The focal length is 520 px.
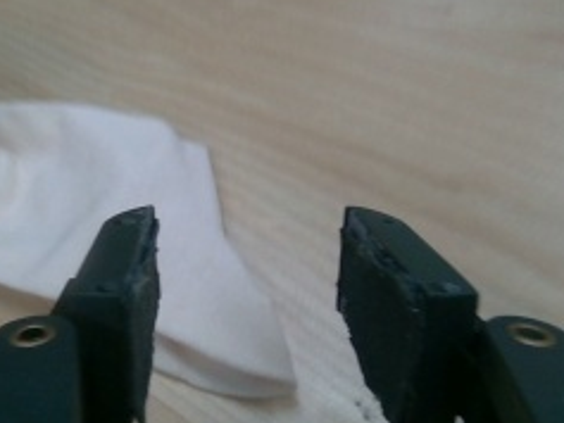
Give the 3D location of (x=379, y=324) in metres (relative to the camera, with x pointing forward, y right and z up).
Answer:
(0.087, 0.015, -0.018)

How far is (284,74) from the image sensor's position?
0.229 metres

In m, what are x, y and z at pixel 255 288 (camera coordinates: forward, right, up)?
(0.167, -0.009, -0.025)

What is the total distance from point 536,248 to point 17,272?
0.558 ft

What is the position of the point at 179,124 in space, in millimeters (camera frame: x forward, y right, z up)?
(215, -43, 37)

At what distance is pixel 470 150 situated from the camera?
19.6 cm

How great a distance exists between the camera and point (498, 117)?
20.4 cm

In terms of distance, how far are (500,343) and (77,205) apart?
0.521ft

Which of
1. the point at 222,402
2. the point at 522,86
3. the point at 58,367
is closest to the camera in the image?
the point at 58,367

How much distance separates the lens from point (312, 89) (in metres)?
0.222

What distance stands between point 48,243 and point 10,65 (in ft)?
0.421

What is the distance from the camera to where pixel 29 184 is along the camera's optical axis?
195 millimetres

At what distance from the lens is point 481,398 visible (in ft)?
0.241

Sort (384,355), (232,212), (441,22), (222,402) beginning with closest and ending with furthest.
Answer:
(384,355)
(222,402)
(232,212)
(441,22)

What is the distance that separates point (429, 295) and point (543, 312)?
0.101 m

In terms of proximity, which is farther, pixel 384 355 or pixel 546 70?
pixel 546 70

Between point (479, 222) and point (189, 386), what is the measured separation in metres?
0.106

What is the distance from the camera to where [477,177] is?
18.9 cm

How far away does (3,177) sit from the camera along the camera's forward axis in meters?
0.196

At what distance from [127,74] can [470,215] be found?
161 mm

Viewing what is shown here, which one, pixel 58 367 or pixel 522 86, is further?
pixel 522 86

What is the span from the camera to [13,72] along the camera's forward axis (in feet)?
0.818

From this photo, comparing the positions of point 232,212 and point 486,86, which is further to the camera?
point 486,86
